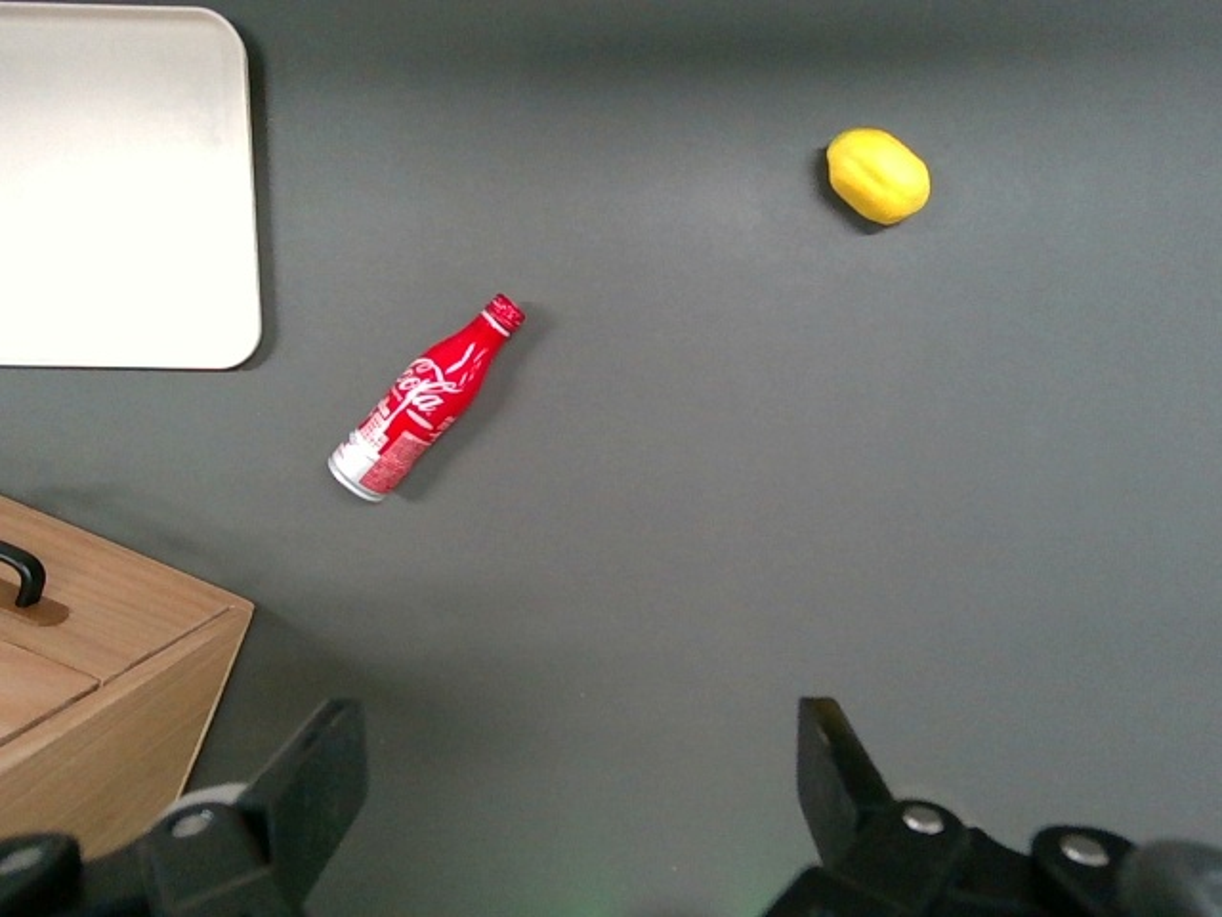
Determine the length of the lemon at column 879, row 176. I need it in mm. About 83 millimeters.
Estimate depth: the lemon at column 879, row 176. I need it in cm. Looks like 53.7 centimeters.
